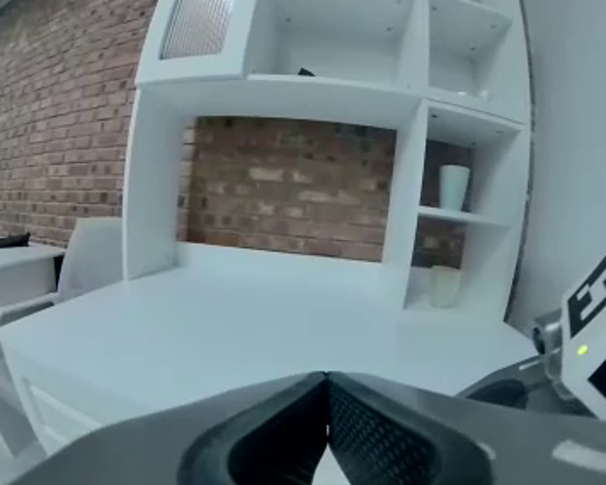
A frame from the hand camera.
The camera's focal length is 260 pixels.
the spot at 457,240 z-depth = 32.8 in
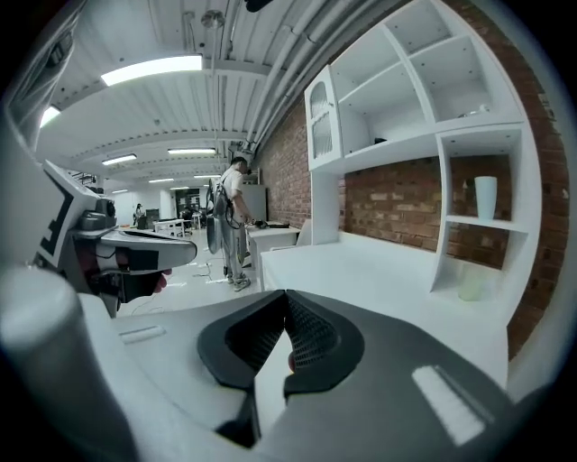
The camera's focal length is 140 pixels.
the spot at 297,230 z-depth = 63.6 in
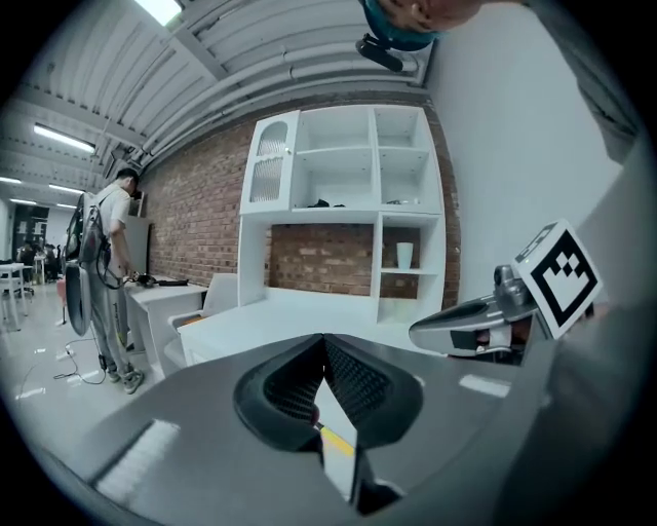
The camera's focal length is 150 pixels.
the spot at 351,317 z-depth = 29.6 in
